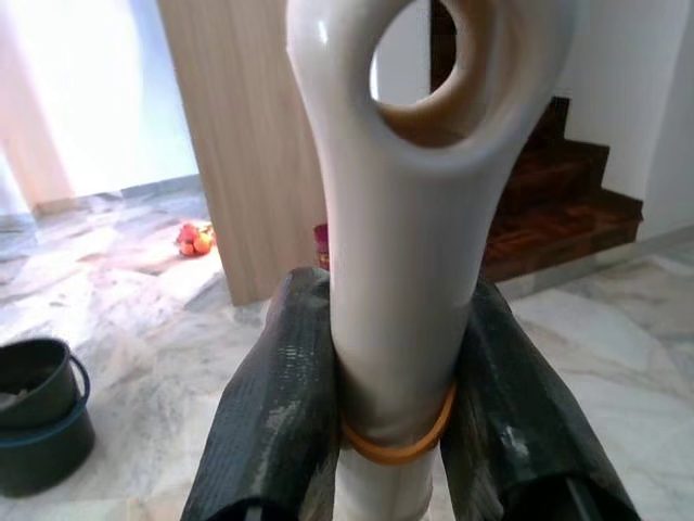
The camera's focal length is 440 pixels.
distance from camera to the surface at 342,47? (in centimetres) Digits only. 6.3
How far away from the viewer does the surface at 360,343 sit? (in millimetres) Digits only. 64
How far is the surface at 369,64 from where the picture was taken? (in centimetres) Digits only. 7.0
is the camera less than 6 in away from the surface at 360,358 yep
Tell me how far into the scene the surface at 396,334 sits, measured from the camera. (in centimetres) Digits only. 6.1
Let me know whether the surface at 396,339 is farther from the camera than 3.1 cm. yep
